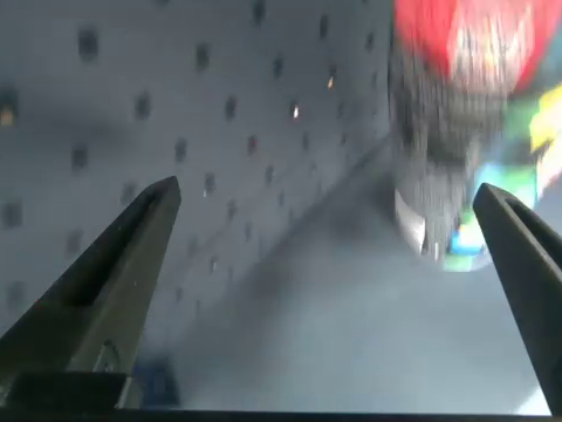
Point <382, 337>: less than 36 cm from camera?
Answer: yes
How far into the scene is point <361, 46>, counting from the camera (cm)?
Answer: 17.6
By what amount is point <309, 211> deeper than point <508, 396> (cm)?
Answer: 6.7
How far do you reckon point <382, 337> is from point <258, 164> (cm)?
Answer: 11.0
How far into the scene is point <191, 134>, counting from the camera (cm)?
Answer: 13.9
How far is point <258, 164> from where the picture was taken (cm)?
Answer: 17.7
